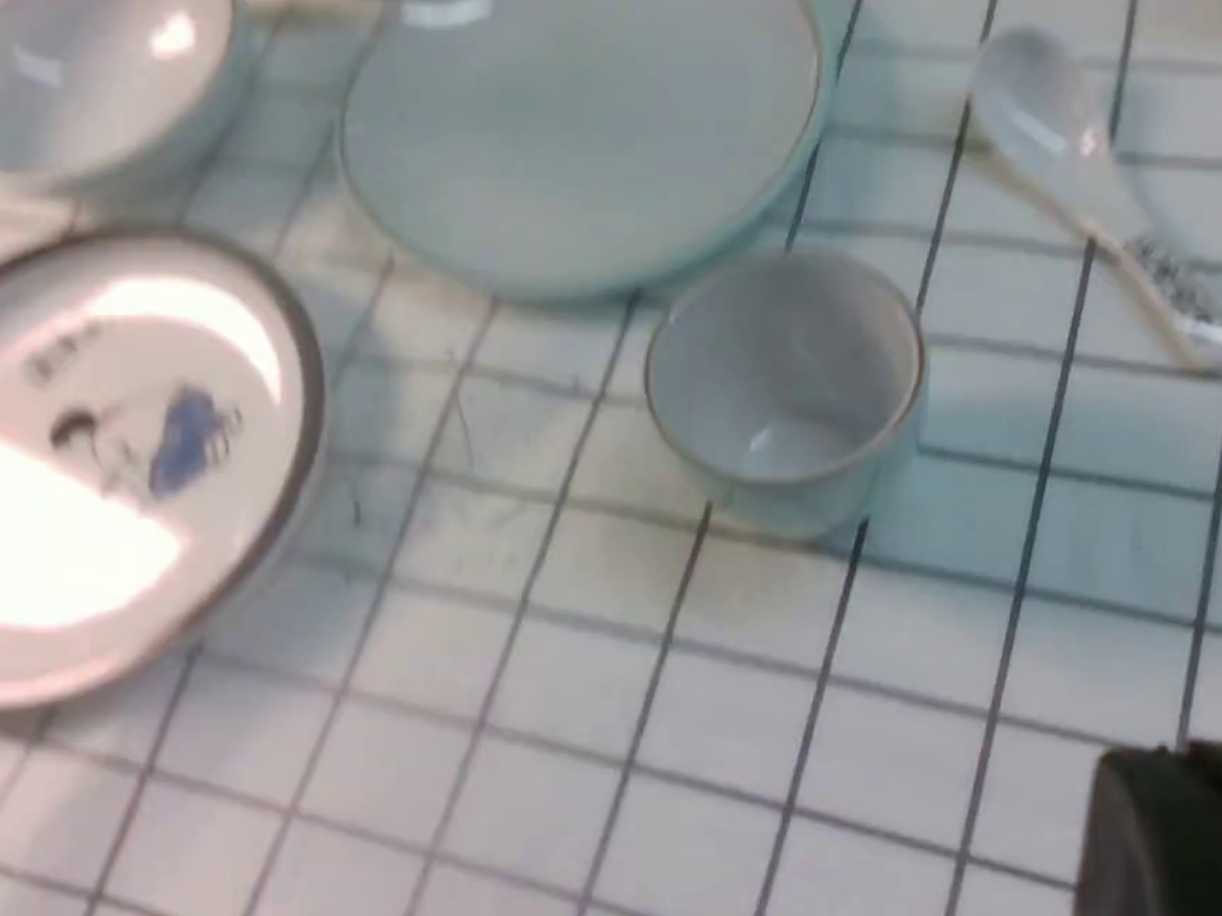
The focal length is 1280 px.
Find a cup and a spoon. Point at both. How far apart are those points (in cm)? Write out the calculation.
Cup: at (784, 369), depth ≈ 37.6 cm
Spoon: at (1036, 114), depth ≈ 42.7 cm
Difference across the image ≈ 12.4 cm
Depth difference = 42.7 − 37.6 = 5.1 cm
Distance = √(difference across the image² + depth difference²) = √(12.4² + 5.1²) = 13.4 cm
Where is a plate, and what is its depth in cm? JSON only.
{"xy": [65, 475], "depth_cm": 45.0}
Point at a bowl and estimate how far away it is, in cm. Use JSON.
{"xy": [91, 78], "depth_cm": 54.2}
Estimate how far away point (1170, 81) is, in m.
0.436
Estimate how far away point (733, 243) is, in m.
0.442
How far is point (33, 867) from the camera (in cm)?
39.7
